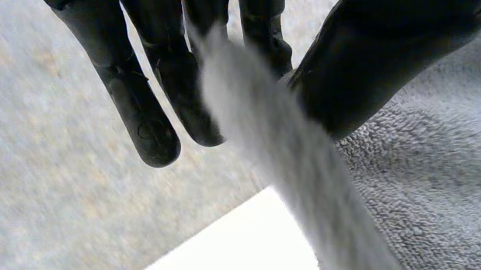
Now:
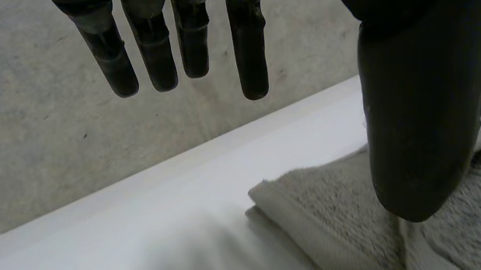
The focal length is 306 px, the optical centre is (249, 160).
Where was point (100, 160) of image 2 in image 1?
[172, 222]
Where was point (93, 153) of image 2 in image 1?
[165, 217]
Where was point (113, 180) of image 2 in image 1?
[184, 240]
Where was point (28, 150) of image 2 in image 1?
[110, 223]
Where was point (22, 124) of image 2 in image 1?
[104, 199]
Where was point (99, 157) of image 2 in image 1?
[170, 220]
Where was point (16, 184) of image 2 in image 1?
[102, 255]
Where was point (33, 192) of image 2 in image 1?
[116, 261]
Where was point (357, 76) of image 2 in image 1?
hidden
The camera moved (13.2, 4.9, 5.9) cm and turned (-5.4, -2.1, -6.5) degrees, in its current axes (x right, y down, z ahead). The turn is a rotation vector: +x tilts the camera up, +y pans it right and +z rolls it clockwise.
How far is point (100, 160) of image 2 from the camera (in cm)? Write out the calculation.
In image 1: (172, 222)
Lens distortion: small
With the camera's turn undone = (172, 222) rotated by (5.4, 2.1, 6.5) degrees = (180, 184)
Parallax in x = 180 - 100 = 80 px
Pixels from centre = 180 - 249 = -69 px
Depth = (focal length * move right - pixels from centre * move ahead) / parallax = (306 * 13.2 - (-69) * 5.9) / 80 = (4039.2 - (-407.1)) / 80 = 4446.3 / 80 = 55.6 cm
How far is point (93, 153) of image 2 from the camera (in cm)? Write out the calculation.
In image 1: (165, 217)
Lens distortion: small
With the camera's turn undone = (165, 217) rotated by (5.4, 2.1, 6.5) degrees = (174, 178)
Parallax in x = 174 - 93 = 81 px
Pixels from centre = 174 - 249 = -75 px
Depth = (focal length * move right - pixels from centre * move ahead) / parallax = (306 * 13.2 - (-75) * 5.9) / 81 = (4039.2 - (-442.5)) / 81 = 4481.7 / 81 = 55.3 cm
